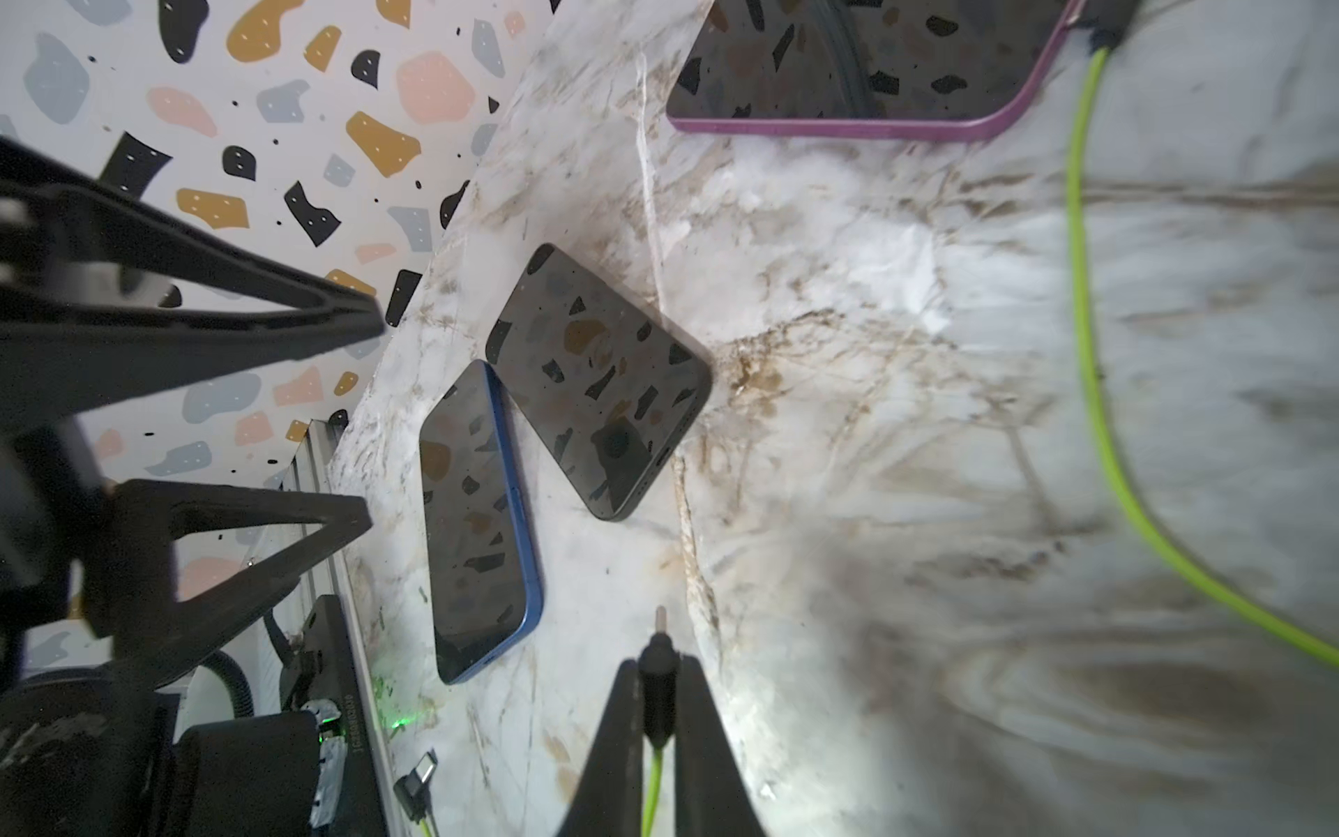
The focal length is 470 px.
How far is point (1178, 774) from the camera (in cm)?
8.5
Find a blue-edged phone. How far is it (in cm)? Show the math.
Pixel: (481, 553)
Opposite edges: (466, 369), (492, 659)
Size in pixels = √((492 - 466)² + (659 - 369)²) = 291 px
True size ≈ 14.6 cm
Depth = focal length × true size / size in pixels = 470 × 14.6 / 291 = 23.6 cm
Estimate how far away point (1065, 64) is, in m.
0.129
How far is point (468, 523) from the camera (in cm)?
23.2
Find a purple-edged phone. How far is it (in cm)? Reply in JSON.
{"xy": [820, 68], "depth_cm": 17.2}
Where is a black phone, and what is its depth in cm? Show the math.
Pixel: (607, 385)
Opposite edges: (540, 436), (639, 309)
Size in pixels = √((639 - 540)² + (436 - 309)²) = 161 px
True size ≈ 7.1 cm
Depth = focal length × true size / size in pixels = 470 × 7.1 / 161 = 20.7 cm
